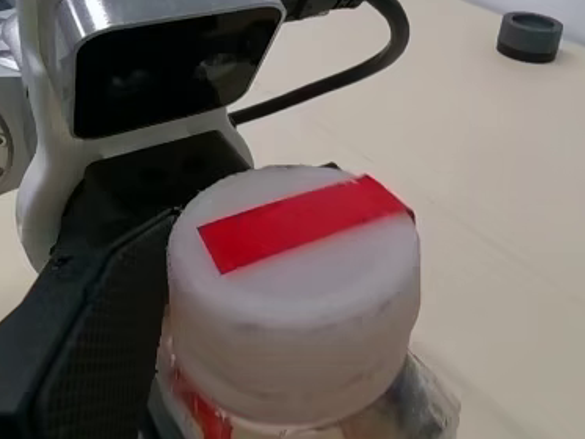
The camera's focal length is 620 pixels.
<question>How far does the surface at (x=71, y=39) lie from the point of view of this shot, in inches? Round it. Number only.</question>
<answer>4</answer>
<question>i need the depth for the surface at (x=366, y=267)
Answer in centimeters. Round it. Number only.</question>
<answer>9</answer>
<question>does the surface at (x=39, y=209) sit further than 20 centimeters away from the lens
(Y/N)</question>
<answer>N</answer>
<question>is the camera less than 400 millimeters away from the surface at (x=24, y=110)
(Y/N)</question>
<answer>Y</answer>
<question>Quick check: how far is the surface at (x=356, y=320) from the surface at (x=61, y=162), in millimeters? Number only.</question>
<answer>91</answer>
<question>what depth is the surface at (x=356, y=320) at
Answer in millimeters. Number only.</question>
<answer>89</answer>
